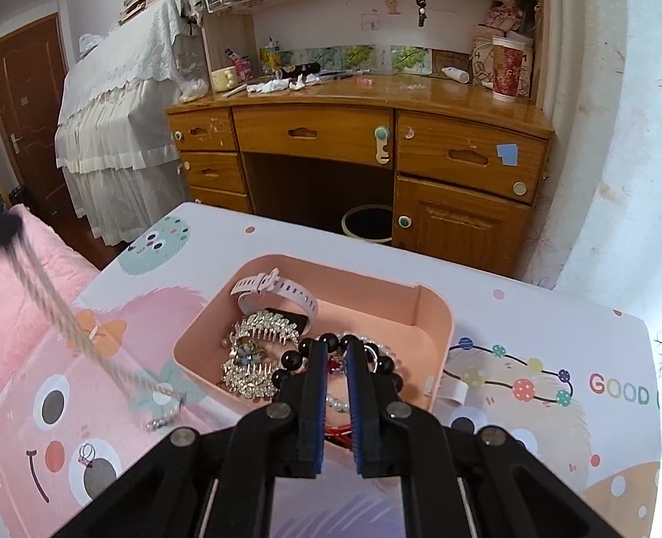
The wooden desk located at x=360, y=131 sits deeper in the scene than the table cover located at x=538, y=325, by 43.8 centimeters.
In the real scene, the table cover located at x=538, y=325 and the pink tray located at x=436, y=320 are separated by 11.3 centimeters, point to point.
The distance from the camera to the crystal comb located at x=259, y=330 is 23.8 centimeters.
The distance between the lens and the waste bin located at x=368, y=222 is 114.1 centimeters.
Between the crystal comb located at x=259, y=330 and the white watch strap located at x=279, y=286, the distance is 4.3 centimeters.
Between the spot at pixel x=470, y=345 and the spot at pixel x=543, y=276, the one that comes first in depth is the spot at pixel x=470, y=345.
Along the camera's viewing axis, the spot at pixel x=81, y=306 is 30.3 centimeters out.
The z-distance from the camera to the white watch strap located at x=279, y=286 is 22.4 centimeters.
